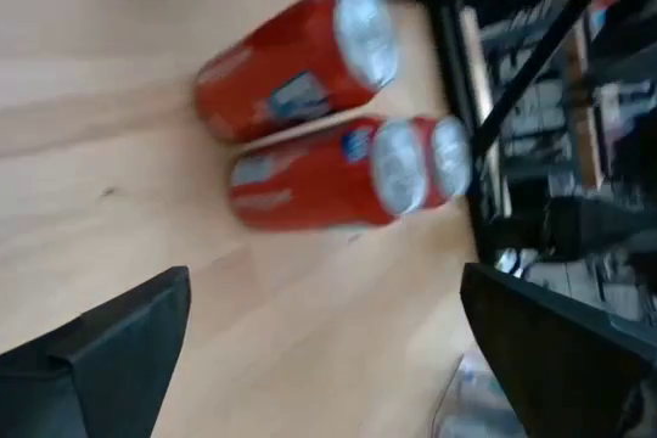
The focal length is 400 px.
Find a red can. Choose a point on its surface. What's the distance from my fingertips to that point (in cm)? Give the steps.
Where the fingertips would meet: pixel (325, 287), depth ≈ 10.9 cm
Red can: pixel (375, 169), depth ≈ 20.0 cm
Ahead = object depth − fingertip depth = 20.0 − 10.9 = 9.1 cm
Right of the fingertips ≈ 3.4 cm
Down from the fingertips ≈ -4.4 cm
Straight-line distance = √(ahead² + right² + down²) = √(9.1² + 3.4² + (-4.4)²) = 10.7 cm
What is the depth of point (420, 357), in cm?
45.9
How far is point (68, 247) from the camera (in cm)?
20.8
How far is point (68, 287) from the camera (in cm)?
20.7
